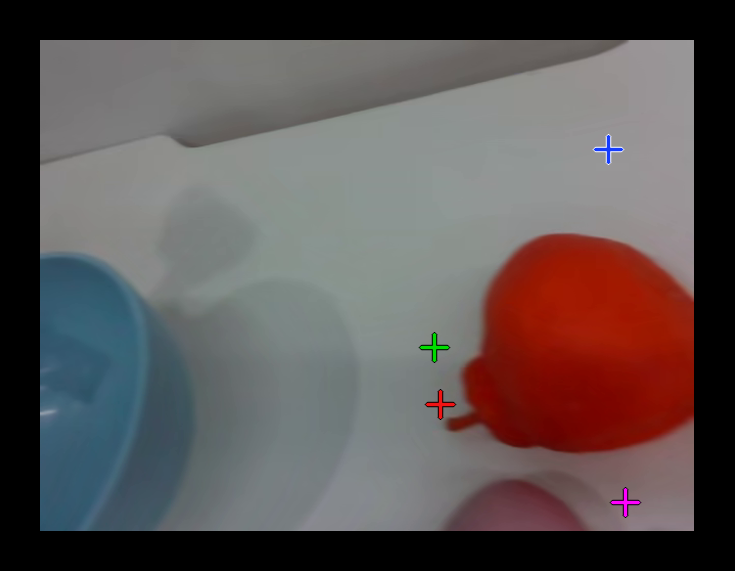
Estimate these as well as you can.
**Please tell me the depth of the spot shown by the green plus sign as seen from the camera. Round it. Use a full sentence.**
Measured from the camera, the spot shown by the green plus sign is 33 cm away.

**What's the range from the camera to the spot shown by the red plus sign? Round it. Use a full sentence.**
Seen from the camera, the spot shown by the red plus sign lies at a depth of 32 cm.

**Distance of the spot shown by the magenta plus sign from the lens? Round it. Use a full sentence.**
The scene depth at the spot shown by the magenta plus sign is 28 cm.

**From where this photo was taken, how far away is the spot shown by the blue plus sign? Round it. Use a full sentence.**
The spot shown by the blue plus sign has a depth from the camera of 35 cm.

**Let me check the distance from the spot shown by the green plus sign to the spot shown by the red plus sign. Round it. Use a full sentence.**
Going straight from the spot shown by the green plus sign to the spot shown by the red plus sign covers 3 cm.

